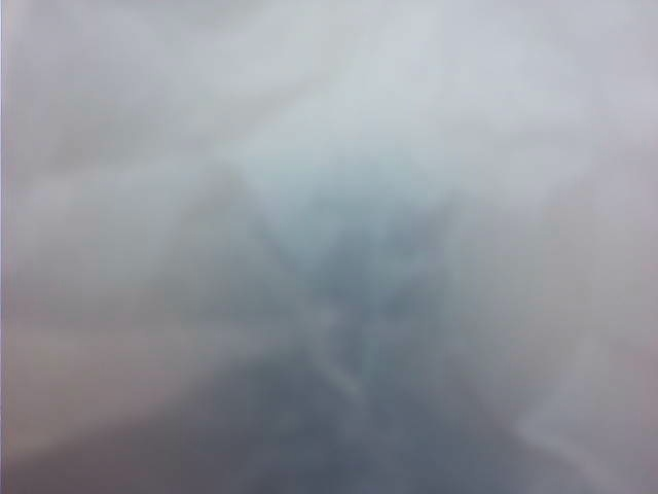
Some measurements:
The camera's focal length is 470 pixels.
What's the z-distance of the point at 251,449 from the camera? 6.8 cm
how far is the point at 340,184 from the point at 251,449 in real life 4.3 cm
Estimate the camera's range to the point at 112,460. 7.9 cm
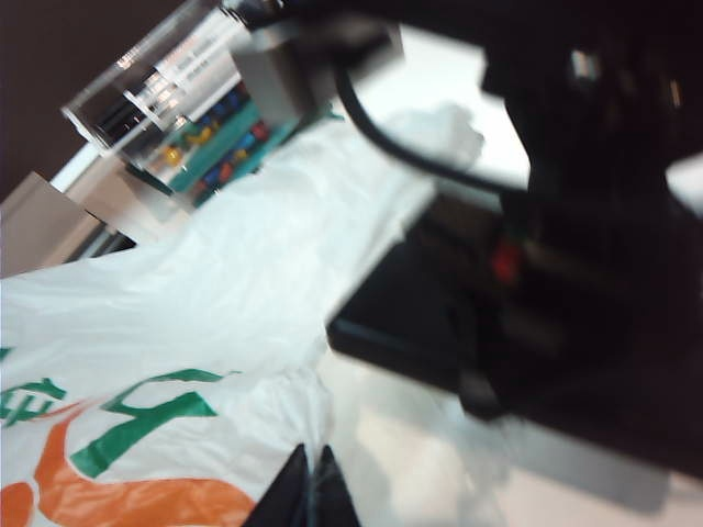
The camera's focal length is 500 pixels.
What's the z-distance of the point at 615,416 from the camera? 15.0 cm
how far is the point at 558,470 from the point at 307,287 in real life 17.9 cm
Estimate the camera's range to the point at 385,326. 18.5 cm
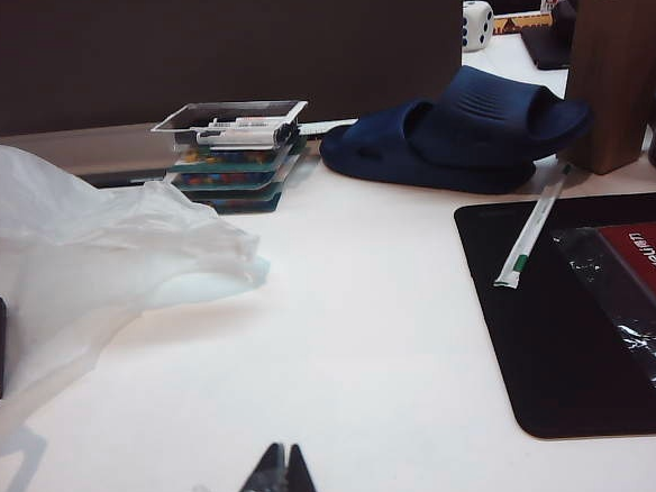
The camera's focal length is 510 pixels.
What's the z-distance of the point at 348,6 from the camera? 67.8 cm
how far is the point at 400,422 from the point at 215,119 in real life 48.8 cm
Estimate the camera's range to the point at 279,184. 63.0 cm
